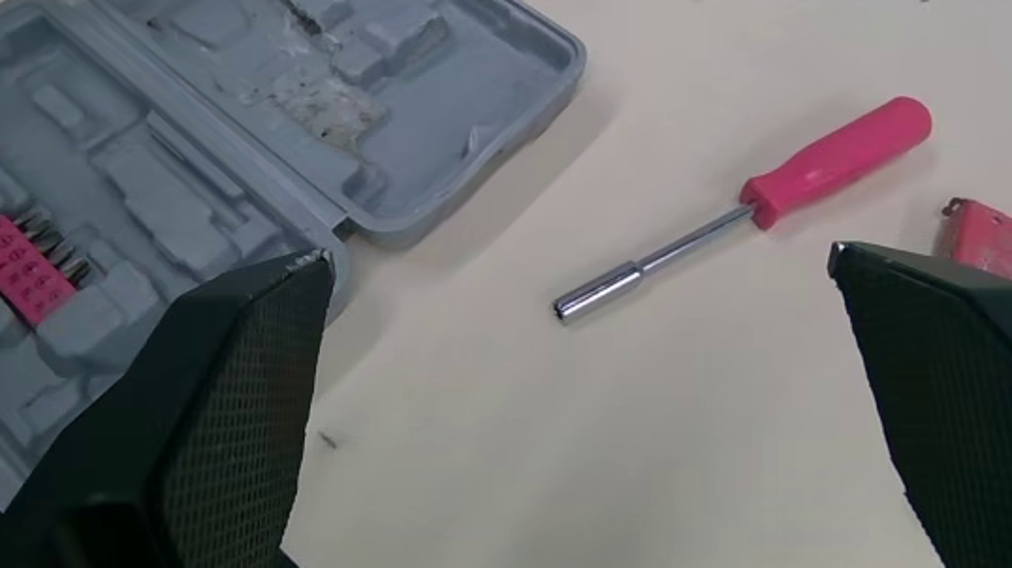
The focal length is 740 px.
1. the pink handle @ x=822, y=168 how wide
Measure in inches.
0.8 in
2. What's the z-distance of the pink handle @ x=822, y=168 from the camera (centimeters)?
30.0 cm
